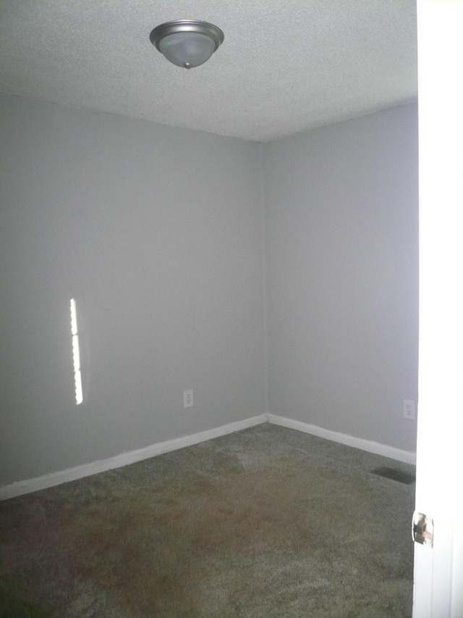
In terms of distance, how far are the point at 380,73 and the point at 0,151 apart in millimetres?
2074

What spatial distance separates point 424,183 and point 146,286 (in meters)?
2.82

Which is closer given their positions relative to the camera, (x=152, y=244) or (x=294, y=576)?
(x=294, y=576)

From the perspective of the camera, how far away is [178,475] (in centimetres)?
323

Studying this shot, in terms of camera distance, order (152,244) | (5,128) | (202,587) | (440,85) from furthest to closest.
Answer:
1. (152,244)
2. (5,128)
3. (202,587)
4. (440,85)

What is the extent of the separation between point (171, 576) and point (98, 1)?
2258 millimetres

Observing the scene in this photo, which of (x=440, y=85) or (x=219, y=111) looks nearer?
(x=440, y=85)

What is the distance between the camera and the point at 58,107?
3.06m

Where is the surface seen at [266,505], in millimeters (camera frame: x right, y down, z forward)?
(189, 1054, 2801)

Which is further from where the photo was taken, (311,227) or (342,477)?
(311,227)

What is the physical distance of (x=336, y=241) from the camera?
3.71 meters

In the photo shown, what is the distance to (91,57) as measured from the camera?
238 cm

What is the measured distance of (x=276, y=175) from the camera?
13.3 ft

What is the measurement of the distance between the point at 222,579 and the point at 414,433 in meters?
1.75

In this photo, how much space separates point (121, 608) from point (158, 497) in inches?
37.5

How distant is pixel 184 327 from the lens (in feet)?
12.2

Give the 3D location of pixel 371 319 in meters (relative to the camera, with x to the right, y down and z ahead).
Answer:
(0.95, 0.07, 3.54)

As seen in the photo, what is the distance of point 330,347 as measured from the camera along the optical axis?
3.80 metres

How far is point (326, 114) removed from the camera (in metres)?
3.41

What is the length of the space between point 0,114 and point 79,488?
7.09ft

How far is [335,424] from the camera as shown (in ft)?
12.5

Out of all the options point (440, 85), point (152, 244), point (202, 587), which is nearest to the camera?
point (440, 85)

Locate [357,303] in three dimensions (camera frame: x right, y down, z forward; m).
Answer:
(0.87, -0.04, 3.61)
